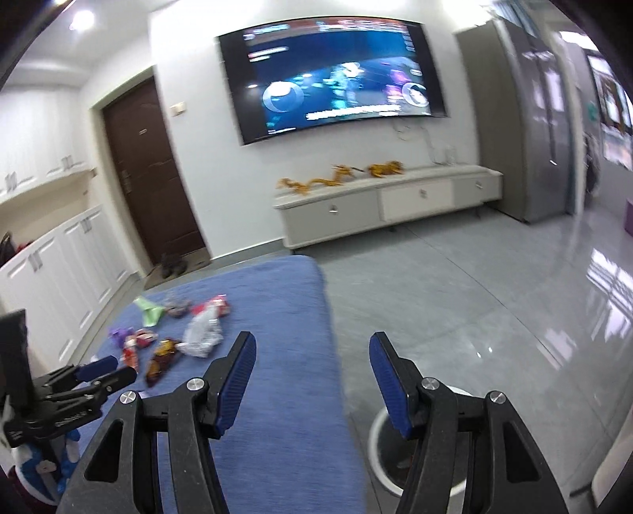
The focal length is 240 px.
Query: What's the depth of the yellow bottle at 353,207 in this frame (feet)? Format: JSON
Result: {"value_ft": null}
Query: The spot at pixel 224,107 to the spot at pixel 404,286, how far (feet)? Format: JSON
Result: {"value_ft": 5.1}
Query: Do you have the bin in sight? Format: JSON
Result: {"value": true}
